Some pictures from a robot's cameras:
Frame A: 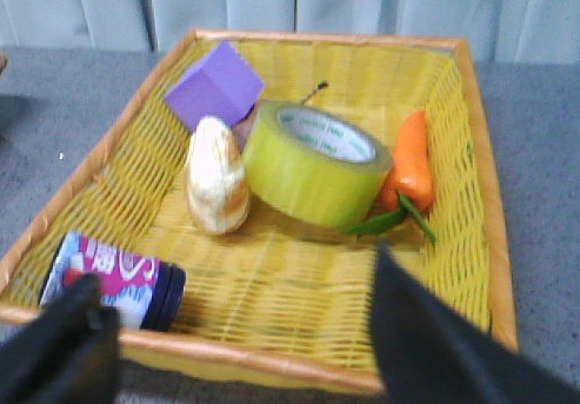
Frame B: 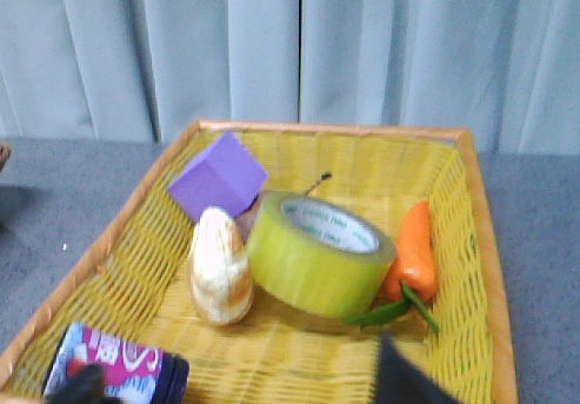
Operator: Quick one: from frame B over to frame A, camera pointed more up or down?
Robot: down
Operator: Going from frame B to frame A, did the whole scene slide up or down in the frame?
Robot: up
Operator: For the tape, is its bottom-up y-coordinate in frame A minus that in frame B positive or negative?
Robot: positive
